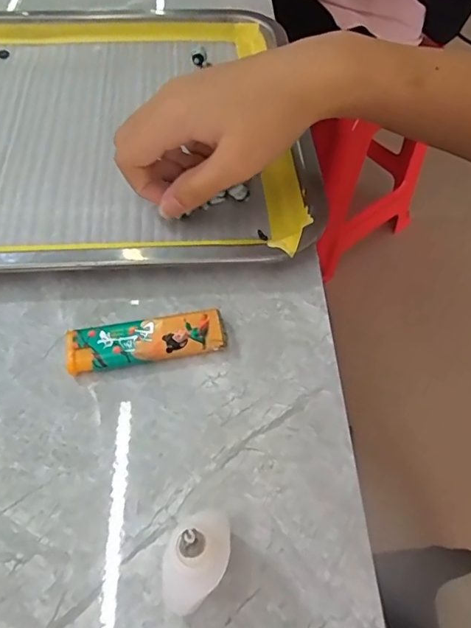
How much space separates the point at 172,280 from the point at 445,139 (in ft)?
0.58

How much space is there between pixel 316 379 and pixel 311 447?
0.03 meters

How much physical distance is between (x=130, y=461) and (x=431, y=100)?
0.768 feet

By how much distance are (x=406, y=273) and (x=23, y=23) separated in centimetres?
93.6

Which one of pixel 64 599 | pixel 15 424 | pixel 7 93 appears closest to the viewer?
pixel 64 599

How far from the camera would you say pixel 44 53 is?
37.3cm

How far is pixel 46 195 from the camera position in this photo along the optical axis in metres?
0.30

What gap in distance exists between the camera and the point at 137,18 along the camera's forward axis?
38.8 cm

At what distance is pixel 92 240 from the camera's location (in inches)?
11.05

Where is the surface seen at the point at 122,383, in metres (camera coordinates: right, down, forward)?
(-0.056, 0.034, 0.241)

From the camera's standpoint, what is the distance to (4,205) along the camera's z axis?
0.961ft

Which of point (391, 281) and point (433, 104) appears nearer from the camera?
point (433, 104)

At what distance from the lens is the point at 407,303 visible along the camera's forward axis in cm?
114.4

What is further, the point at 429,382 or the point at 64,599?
the point at 429,382

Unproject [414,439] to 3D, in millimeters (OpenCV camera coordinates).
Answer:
(433, 301, 1219)

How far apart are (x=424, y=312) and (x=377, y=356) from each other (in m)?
0.16

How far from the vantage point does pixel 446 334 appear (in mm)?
1139

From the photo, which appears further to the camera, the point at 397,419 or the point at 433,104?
the point at 397,419

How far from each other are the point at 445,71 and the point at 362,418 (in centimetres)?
108.7

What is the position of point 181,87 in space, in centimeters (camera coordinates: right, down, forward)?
(-2.8, -11.8, 24.3)

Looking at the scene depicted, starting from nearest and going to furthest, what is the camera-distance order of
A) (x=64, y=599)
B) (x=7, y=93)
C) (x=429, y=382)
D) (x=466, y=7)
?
(x=64, y=599)
(x=7, y=93)
(x=466, y=7)
(x=429, y=382)

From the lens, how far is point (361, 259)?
44.55 inches

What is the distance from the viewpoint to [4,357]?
246 millimetres
